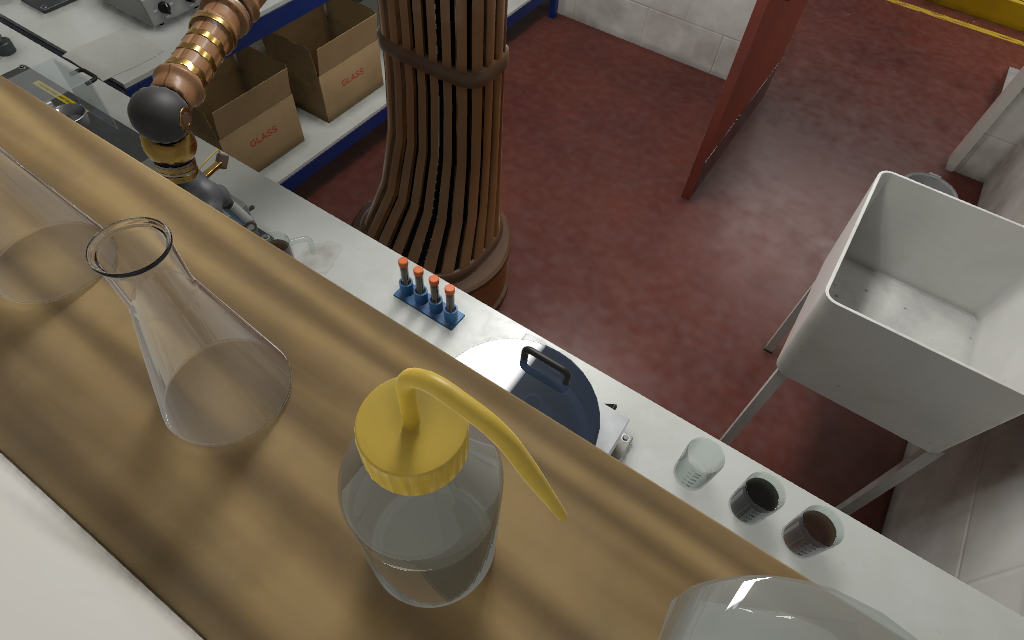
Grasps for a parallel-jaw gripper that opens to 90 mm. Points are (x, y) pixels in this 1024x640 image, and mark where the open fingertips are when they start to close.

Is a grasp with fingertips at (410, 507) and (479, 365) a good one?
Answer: Yes

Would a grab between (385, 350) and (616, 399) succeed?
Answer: No

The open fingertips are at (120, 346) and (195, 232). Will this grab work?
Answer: Yes

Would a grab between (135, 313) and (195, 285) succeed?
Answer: No

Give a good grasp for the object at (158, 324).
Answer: [[106, 329], [221, 271]]

